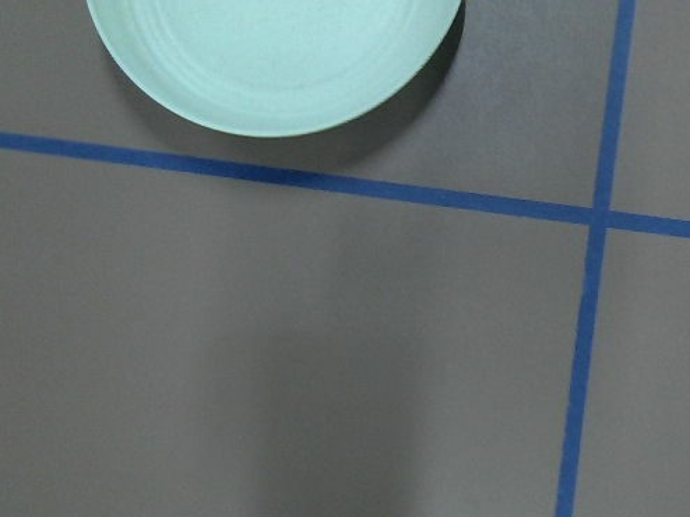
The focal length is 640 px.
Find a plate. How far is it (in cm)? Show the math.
Position in the image: (263, 69)
Edge pixels: (122, 68), (421, 68)
Size in the image = 421 - 122 = 299 px
Physical size: about 17.0 cm
Depth = focal length * physical size / size in the image = 640 * 17.0 / 299 = 36.4 cm
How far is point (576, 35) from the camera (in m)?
0.388
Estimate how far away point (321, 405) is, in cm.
38.4
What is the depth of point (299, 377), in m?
0.385
